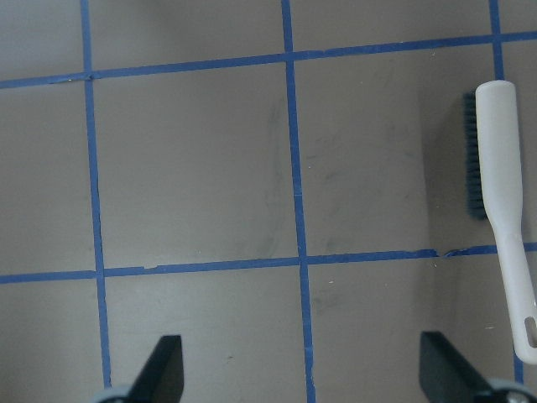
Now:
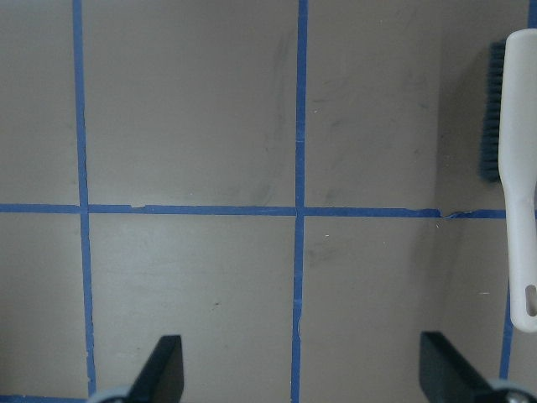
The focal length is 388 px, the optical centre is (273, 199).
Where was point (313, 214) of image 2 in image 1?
[316, 262]
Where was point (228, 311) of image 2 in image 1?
[242, 363]
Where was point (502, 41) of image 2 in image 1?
[472, 92]
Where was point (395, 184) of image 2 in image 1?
[390, 228]
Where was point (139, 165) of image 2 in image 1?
[150, 229]
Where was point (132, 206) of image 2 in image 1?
[145, 268]
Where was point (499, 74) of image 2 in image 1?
[474, 121]
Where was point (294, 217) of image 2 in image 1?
[298, 267]
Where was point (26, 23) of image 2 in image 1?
[44, 109]
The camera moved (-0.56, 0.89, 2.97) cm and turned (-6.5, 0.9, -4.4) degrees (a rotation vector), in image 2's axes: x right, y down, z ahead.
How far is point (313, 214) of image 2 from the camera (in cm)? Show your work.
Same point in image 1: (316, 262)
Lens distortion: small
With the camera's turn undone = (316, 262) rotated by (6.5, -0.9, 4.4) degrees = (306, 220)
Disparity in x = 306 - 313 = -7 px, too small to triangulate
Estimated depth ≈ 43.3 cm
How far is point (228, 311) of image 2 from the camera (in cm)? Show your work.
Same point in image 1: (242, 363)
Lens distortion: small
With the camera's turn undone = (242, 363) rotated by (6.5, -0.9, 4.4) degrees = (227, 311)
Disparity in x = 227 - 228 = -1 px, too small to triangulate
Estimated depth ≈ 45.2 cm
